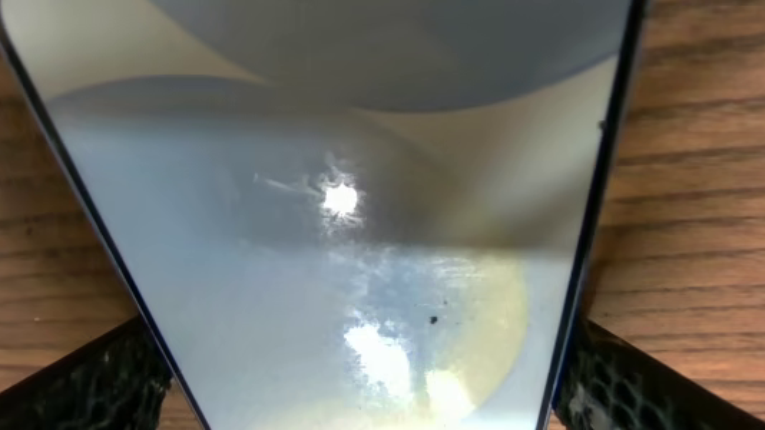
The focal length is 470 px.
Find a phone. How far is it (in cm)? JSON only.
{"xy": [327, 85], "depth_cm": 5.6}
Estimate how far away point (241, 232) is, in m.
0.069
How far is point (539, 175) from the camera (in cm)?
6.2
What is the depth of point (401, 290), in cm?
7.5
